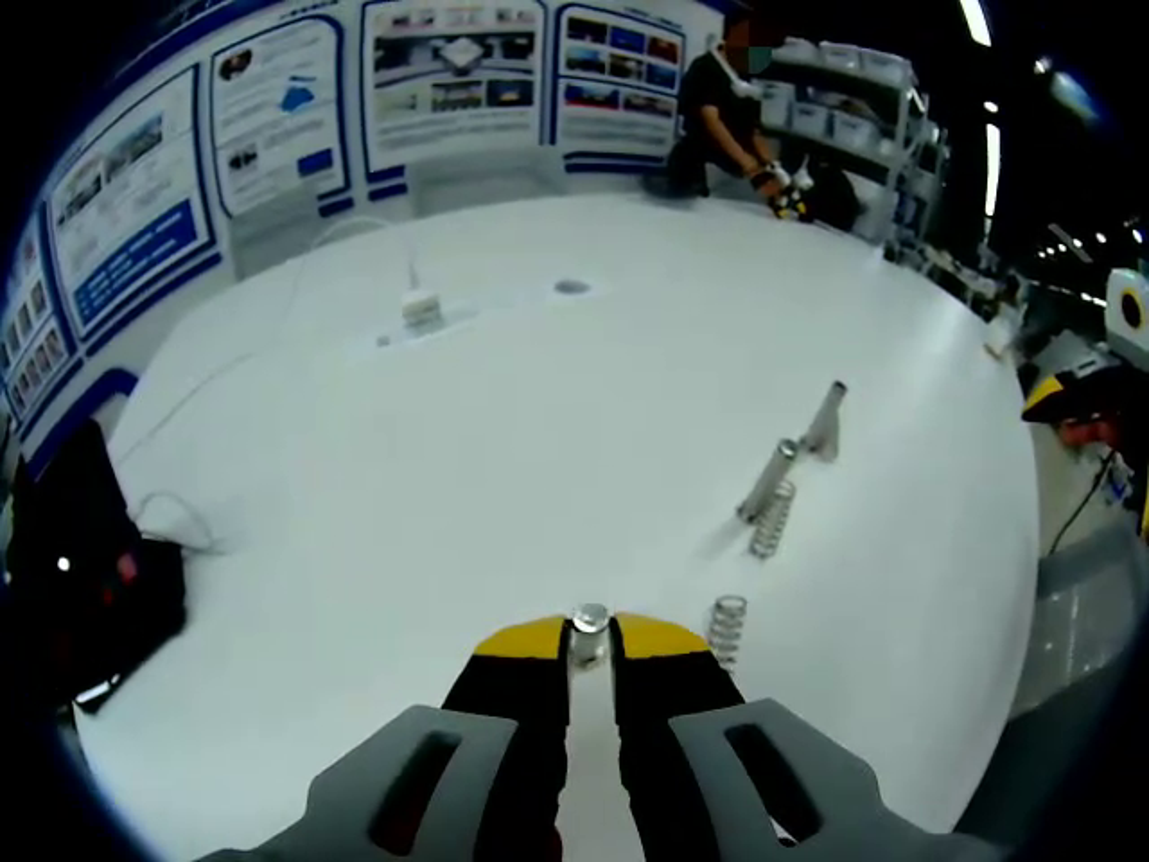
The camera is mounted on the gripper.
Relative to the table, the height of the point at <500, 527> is 0cm.
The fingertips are 5cm off the table.
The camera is 17cm above the table.
